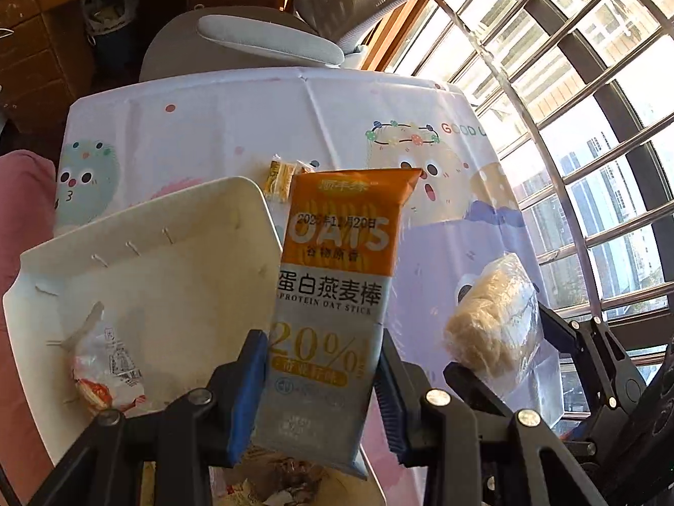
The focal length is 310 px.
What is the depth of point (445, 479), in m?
0.049
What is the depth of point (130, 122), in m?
0.316
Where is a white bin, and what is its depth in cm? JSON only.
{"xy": [141, 241], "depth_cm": 26.1}
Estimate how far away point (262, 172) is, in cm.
34.1
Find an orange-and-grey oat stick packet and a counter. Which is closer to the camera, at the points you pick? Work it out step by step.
Orange-and-grey oat stick packet: at (334, 292), depth ~ 10.7 cm
Counter: at (224, 129), depth ~ 34.4 cm
Compare the depths: 10.7 < 34.4
Closer to the camera: orange-and-grey oat stick packet
